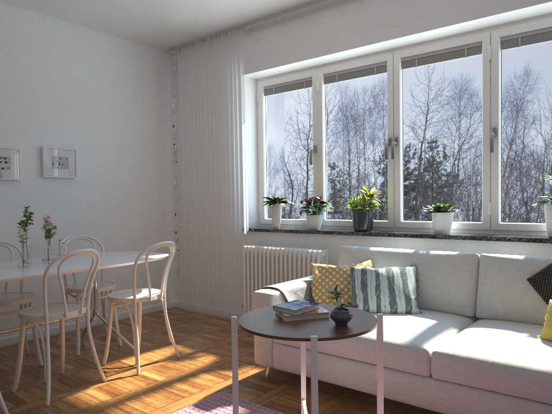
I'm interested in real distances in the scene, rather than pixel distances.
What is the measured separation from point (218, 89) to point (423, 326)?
124 inches

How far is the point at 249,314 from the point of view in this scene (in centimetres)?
223

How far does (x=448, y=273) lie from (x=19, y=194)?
356cm

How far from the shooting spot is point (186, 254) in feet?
17.2

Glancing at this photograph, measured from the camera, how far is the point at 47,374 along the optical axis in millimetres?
2881

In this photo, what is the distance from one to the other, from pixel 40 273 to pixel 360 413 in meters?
2.09

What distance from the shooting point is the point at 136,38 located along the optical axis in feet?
16.3

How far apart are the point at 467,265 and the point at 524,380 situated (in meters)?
1.02

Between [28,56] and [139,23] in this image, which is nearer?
[28,56]

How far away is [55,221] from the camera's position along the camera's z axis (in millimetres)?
4407

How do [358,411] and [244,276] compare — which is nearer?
[358,411]

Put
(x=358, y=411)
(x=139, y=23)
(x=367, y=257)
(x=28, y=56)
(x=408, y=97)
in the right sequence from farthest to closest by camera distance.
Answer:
(x=139, y=23)
(x=28, y=56)
(x=408, y=97)
(x=367, y=257)
(x=358, y=411)

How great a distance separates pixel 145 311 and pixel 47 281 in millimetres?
1135

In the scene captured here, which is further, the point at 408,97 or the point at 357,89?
the point at 357,89

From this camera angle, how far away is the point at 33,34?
4240mm

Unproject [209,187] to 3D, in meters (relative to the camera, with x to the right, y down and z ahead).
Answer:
(-0.68, -0.29, 4.95)

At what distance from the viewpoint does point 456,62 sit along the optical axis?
3677 mm

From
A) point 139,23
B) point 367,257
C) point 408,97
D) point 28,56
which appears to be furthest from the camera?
point 139,23

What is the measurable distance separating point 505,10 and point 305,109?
6.19 feet

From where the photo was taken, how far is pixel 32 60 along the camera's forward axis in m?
4.24

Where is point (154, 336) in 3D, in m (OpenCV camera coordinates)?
(-1.09, 1.09, 4.30)

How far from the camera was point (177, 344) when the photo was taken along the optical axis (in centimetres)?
403

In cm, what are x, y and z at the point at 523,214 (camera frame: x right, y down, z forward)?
(177, -1, 342)
